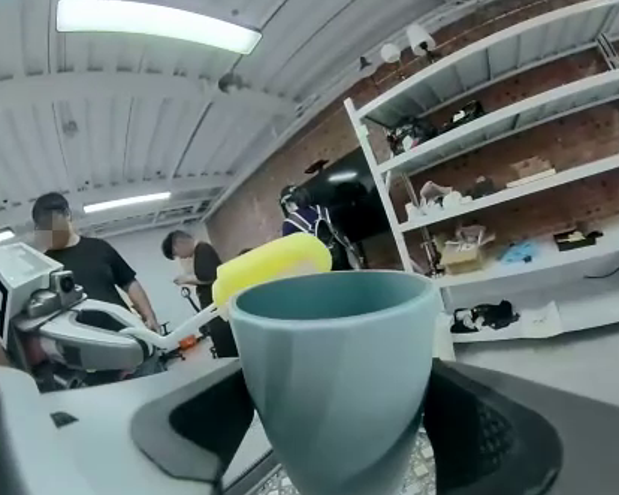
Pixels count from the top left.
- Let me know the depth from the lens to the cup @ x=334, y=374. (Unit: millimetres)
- Approx. 65mm.
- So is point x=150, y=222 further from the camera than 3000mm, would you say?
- Yes.
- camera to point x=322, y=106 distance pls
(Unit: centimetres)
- Approx. 218cm.
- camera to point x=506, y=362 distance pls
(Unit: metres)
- Approx. 0.97m.
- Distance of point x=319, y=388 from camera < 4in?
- Yes.
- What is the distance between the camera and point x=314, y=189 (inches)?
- Approx. 78in.
